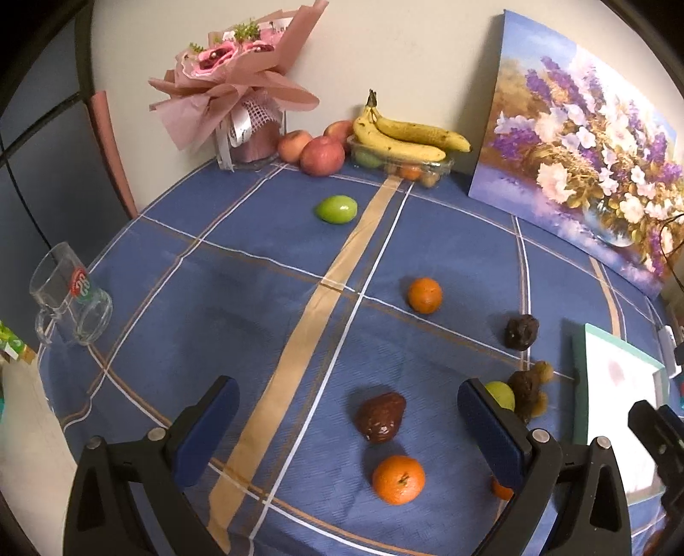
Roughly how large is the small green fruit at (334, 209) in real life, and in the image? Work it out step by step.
True size: about 5.5 cm
Endpoints: (315, 209), (357, 209)
Size in pixels = 357 - 315 = 42 px
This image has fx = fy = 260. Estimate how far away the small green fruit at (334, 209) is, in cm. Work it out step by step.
Depth = focal length * true size / size in pixels = 260 * 5.5 / 42 = 34.0 cm
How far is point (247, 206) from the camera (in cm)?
35.8
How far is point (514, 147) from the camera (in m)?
0.32
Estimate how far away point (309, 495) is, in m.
0.16
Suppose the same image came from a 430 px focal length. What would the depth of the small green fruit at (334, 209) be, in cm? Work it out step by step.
Depth = focal length * true size / size in pixels = 430 * 5.5 / 42 = 56.3 cm
